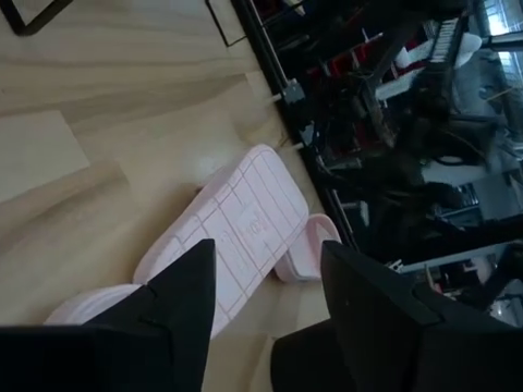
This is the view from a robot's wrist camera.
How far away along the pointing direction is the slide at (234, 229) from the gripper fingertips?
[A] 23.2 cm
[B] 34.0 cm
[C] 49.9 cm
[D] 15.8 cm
D
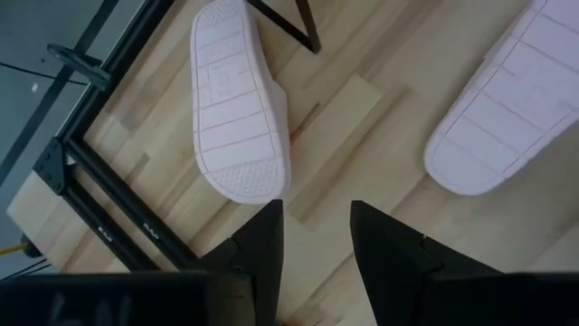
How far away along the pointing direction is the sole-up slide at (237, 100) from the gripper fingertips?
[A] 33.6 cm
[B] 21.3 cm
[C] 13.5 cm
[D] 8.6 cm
B
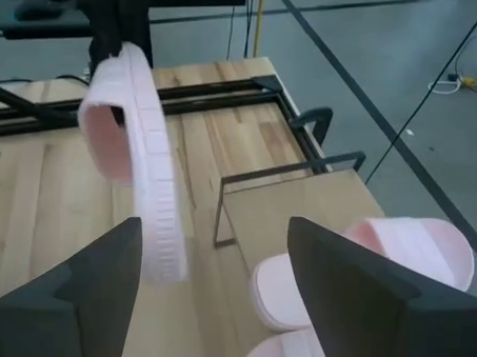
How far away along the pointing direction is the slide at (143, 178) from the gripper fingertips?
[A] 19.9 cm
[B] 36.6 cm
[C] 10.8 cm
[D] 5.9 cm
C
